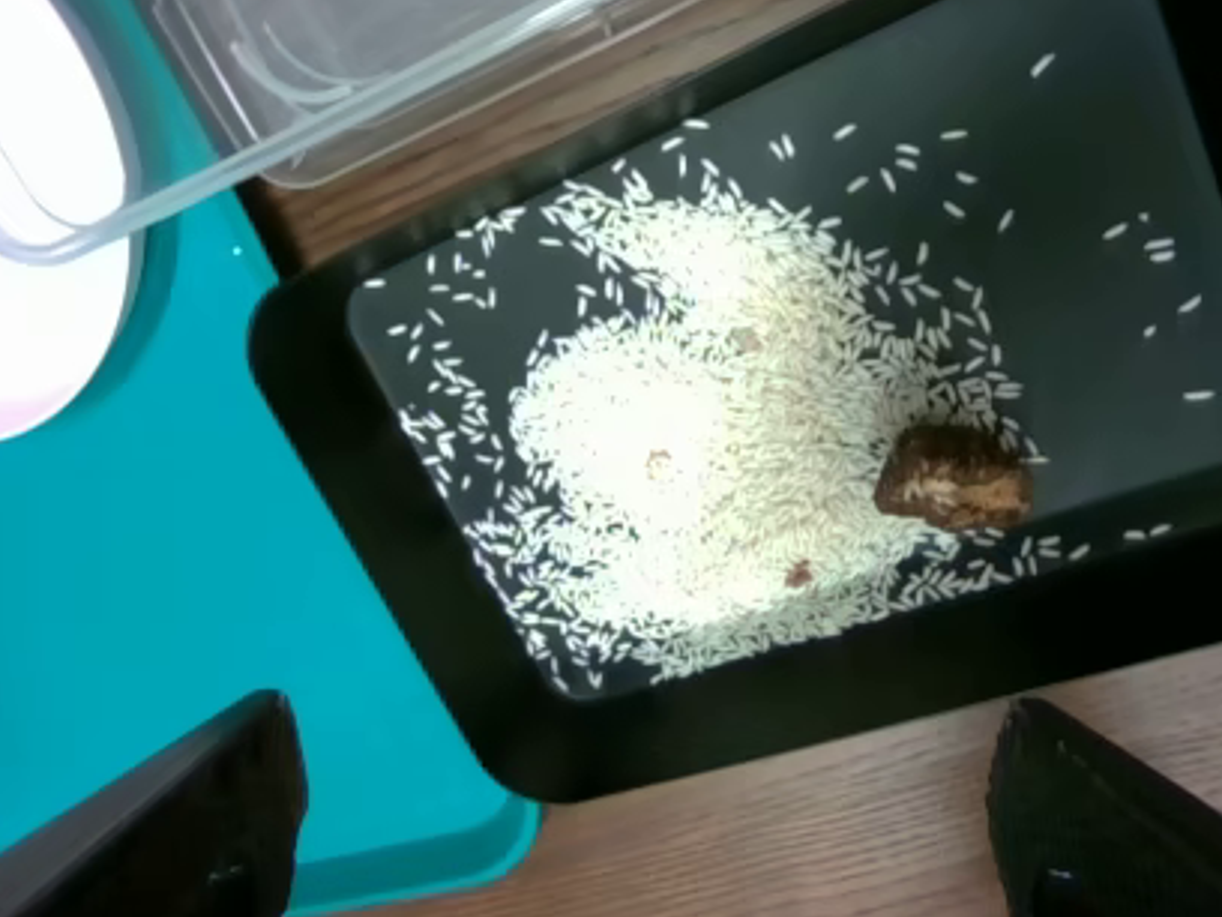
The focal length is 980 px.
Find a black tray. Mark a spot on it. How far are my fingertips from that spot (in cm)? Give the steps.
Where the fingertips would meet: at (639, 749), depth: about 9.5 cm
Black tray: at (1151, 127), depth: about 24.7 cm
Forward = object depth - fingertip depth = 24.7 - 9.5 = 15.2 cm
Right of the fingertips: about 13.1 cm
Down from the fingertips: about -10.2 cm
Straight-line distance = sqrt(forward^2 + right^2 + down^2) = sqrt(15.2^2 + 13.1^2 + (-10.2)^2) = 22.5 cm
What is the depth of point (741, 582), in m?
0.311
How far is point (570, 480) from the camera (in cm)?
31.6
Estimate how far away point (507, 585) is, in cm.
33.6
